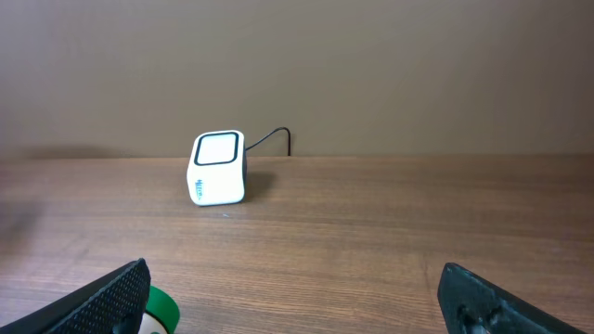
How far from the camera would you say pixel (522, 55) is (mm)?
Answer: The camera is 492 millimeters from pixel (522, 55).
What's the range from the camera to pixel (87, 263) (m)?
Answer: Pixel (87, 263) sits about 0.392 meters away.
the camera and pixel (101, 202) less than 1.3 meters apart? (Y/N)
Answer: Y
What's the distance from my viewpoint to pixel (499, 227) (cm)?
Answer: About 38.8 centimeters from the camera.
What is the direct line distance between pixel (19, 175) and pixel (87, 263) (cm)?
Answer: Best guess: 46.7 centimeters.
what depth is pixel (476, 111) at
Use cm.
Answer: The camera is 54.7 centimeters from pixel (476, 111).
